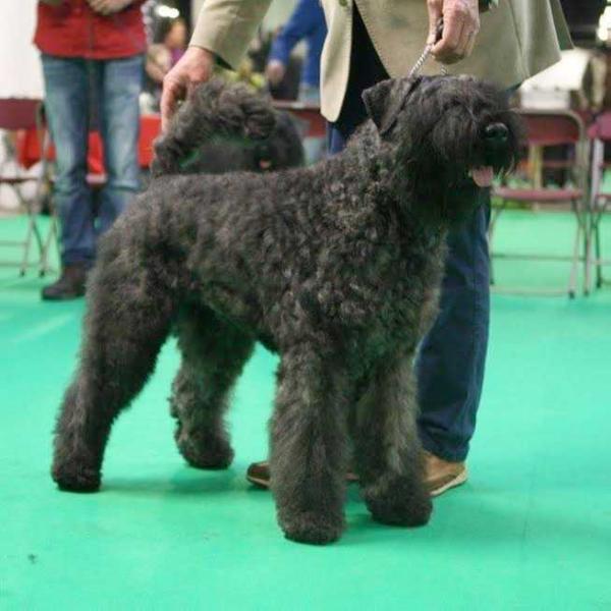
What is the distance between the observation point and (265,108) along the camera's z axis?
272cm

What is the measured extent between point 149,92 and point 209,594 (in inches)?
399

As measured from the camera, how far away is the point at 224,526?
8.05 feet

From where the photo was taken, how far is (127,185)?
18.3 feet

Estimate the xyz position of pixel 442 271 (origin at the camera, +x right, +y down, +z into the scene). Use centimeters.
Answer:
(29, -7, 239)

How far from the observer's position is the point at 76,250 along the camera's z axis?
5664 millimetres

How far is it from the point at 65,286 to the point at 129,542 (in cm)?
346

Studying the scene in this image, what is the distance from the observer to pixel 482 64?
2619mm

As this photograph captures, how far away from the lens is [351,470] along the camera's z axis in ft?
8.96

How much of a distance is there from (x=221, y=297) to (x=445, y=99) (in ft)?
2.28

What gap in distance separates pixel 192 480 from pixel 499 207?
4499mm

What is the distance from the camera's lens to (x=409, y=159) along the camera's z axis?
217 cm

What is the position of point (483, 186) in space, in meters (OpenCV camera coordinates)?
(0.34, -0.23, 2.16)

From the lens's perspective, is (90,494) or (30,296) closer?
(90,494)

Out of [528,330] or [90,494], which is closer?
[90,494]

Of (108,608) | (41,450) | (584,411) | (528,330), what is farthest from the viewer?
(528,330)

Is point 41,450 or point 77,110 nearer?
point 41,450

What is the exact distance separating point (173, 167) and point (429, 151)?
33.3 inches

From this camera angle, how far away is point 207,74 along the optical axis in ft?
9.24

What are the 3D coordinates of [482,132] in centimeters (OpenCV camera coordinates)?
(33, -32, 209)

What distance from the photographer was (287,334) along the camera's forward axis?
2.32 meters

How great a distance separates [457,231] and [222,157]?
68.5 inches

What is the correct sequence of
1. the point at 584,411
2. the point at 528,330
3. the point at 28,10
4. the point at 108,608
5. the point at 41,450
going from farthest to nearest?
1. the point at 28,10
2. the point at 528,330
3. the point at 584,411
4. the point at 41,450
5. the point at 108,608
